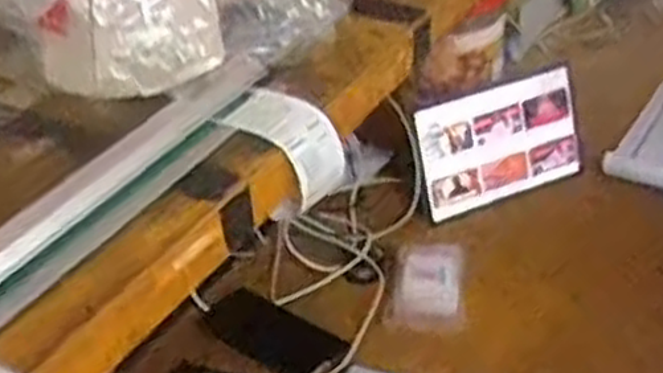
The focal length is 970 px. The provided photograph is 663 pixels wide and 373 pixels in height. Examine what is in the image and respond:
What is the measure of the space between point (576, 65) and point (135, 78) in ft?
3.694

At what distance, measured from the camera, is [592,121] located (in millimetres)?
1716

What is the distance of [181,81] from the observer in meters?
0.754

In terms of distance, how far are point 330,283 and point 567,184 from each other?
39.4 centimetres

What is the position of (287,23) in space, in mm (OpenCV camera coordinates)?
(-34, -127, 758)

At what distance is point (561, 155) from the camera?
1337mm

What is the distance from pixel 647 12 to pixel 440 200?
2.092 feet

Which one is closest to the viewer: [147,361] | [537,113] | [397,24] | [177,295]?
[177,295]

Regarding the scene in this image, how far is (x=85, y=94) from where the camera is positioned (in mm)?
753

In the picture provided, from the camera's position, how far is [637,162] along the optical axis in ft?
4.414

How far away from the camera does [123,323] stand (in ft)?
1.960

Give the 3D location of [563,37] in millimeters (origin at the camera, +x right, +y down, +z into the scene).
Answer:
(403, -259, 1686)

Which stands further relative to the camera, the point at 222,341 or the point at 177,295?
the point at 222,341

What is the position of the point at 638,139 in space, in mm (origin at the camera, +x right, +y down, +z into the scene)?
(428, -65, 1342)

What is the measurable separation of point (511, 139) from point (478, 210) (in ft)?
0.348

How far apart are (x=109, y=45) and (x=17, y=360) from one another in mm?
277

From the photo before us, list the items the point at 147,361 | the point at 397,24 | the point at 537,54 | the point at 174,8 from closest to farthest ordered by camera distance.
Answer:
the point at 174,8
the point at 397,24
the point at 147,361
the point at 537,54

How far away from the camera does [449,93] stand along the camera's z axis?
1252mm

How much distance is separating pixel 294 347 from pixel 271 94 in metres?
0.422

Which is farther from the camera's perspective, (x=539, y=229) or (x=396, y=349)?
(x=539, y=229)

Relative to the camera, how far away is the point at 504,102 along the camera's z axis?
127.7 centimetres

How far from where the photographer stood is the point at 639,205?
4.439ft
